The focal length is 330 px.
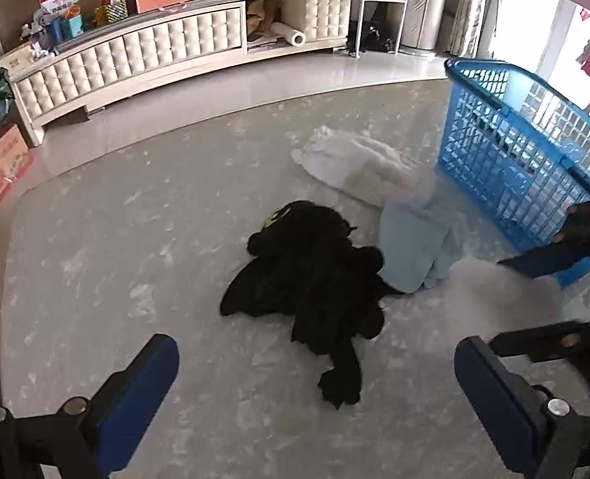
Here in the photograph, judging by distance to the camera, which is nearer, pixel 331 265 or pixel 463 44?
pixel 331 265

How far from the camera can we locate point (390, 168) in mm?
317

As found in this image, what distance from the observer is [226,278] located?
26.8 centimetres

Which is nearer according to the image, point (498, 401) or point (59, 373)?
point (498, 401)

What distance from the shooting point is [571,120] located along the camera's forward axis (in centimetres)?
26.8

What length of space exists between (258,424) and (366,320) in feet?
0.34

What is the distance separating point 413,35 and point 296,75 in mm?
871

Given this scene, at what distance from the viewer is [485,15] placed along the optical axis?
4.804 ft

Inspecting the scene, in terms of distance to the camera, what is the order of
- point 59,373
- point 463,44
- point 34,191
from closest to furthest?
point 59,373, point 34,191, point 463,44

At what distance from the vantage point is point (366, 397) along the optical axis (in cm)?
20.9

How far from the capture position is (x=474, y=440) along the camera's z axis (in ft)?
0.59

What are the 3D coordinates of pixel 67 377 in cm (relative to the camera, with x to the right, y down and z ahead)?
(-19.1, 11.3, 20.5)

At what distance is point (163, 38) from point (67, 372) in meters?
1.39

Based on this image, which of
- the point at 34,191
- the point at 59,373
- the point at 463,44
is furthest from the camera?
the point at 463,44

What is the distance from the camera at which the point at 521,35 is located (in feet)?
4.48

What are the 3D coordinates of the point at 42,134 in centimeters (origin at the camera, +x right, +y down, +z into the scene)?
(-119.5, -48.7, 113.6)

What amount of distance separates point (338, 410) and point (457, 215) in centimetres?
22.6

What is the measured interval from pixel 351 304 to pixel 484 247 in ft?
0.54

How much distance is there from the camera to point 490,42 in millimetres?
1567

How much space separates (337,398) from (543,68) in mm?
2183

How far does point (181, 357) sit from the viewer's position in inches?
8.88

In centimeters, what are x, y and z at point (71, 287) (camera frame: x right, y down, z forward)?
(-21.4, 4.5, 25.6)
